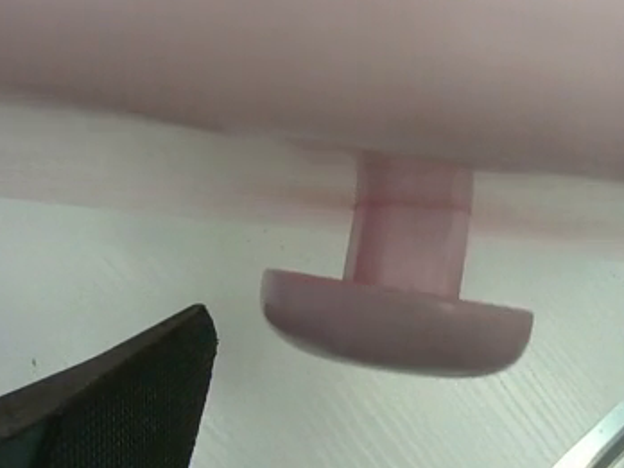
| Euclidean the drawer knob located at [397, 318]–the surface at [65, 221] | 20.3 cm |
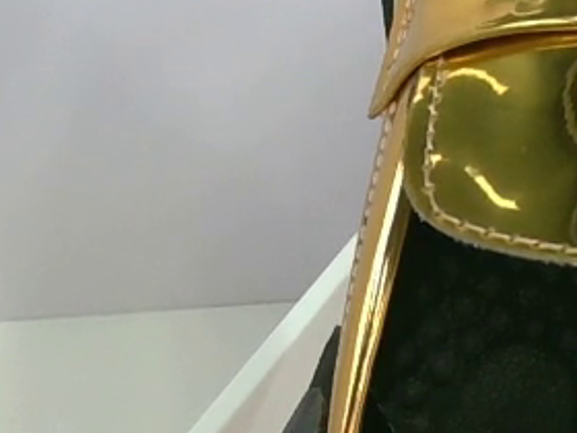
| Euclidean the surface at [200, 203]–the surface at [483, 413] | 61.3 cm |
